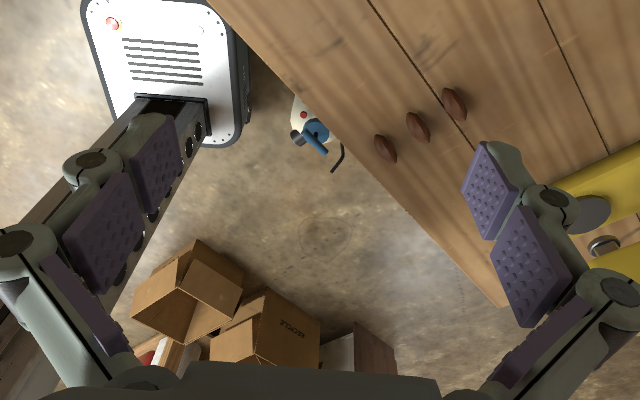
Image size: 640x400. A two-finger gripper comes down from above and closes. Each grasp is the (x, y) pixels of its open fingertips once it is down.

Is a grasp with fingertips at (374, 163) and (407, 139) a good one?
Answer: Yes

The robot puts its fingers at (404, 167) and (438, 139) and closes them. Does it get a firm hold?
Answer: No

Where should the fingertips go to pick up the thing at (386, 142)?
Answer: [[370, 154], [400, 137]]

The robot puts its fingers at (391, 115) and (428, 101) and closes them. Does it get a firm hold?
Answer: No

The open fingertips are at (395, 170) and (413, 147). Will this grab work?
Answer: No

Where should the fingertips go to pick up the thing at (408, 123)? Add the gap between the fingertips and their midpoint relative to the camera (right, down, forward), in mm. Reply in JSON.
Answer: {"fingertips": [[404, 137], [432, 112]], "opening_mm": 42, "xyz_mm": [113, -86, 433]}

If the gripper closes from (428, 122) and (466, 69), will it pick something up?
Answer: No

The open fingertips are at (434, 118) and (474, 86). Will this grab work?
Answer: Yes

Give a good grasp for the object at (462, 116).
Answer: [[437, 115], [468, 87]]

